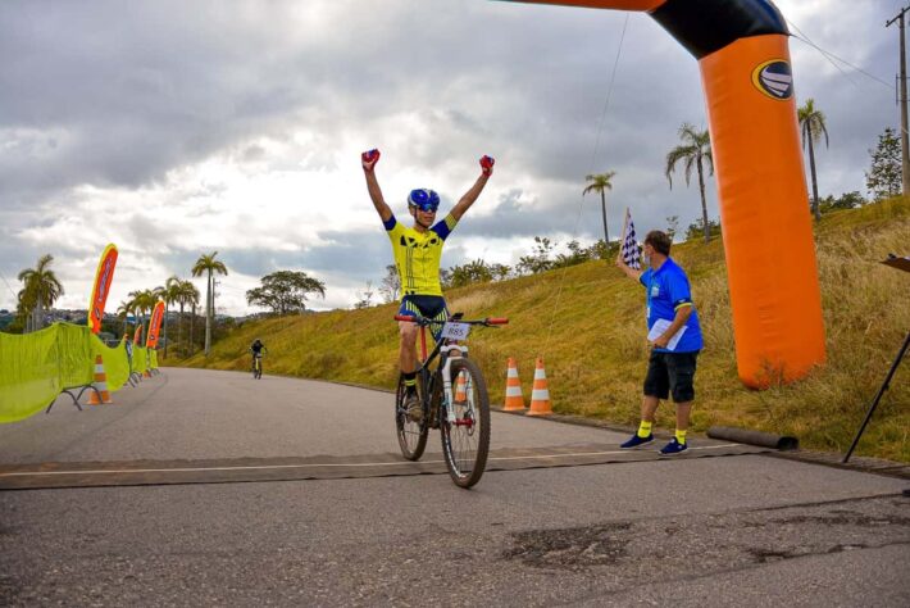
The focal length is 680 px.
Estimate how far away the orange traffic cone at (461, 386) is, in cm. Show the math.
Endpoints: (460, 373), (460, 404)
True span ≈ 21.3 cm
Span in pixels = 404 - 373 = 31 px
Distance from the camera = focal length · true span / span in pixels = 680 · 21.3 / 31 = 467.2 cm
